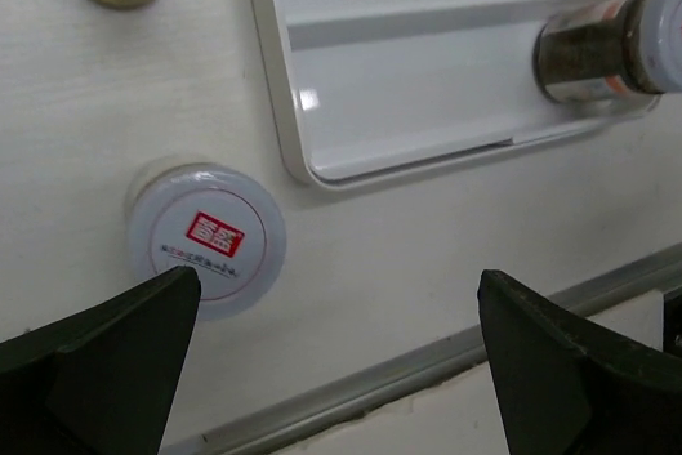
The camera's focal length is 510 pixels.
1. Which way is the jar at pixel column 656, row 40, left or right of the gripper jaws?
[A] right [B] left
A
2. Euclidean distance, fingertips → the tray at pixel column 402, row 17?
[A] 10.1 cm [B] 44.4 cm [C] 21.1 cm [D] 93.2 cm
C
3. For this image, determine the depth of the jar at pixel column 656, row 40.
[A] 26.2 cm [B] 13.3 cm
A
